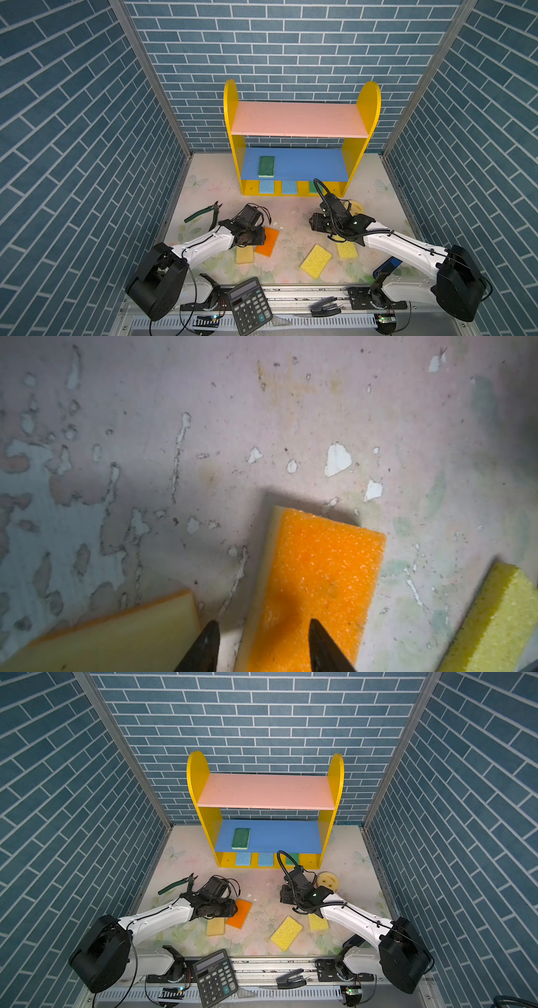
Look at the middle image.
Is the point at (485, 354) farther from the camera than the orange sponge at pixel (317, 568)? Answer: yes
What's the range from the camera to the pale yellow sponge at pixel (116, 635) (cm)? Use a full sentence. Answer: Seen from the camera, the pale yellow sponge at pixel (116, 635) lies at a depth of 8.1 cm.
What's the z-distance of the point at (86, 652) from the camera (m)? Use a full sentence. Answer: The point at (86, 652) lies at roughly 0.075 m from the camera.
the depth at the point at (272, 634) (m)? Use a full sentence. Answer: The camera sees the point at (272, 634) at a depth of 0.097 m.
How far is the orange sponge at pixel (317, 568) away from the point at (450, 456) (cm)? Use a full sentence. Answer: The orange sponge at pixel (317, 568) and the point at (450, 456) sit about 14.8 cm from each other.
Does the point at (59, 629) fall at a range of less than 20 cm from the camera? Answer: yes
